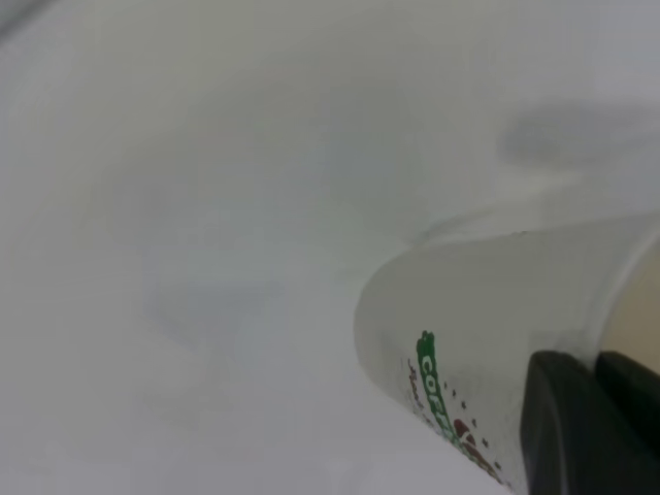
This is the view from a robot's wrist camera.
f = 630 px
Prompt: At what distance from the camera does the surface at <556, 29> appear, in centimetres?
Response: approximately 30.2 cm

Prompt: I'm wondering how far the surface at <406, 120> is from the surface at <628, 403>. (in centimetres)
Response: approximately 25.3 cm

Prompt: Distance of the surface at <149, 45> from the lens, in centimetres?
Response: approximately 38.6 cm

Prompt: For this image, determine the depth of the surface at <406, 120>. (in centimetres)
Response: approximately 33.5 cm

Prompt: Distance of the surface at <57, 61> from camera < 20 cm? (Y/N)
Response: N

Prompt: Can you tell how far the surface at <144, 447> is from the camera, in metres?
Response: approximately 0.425 m

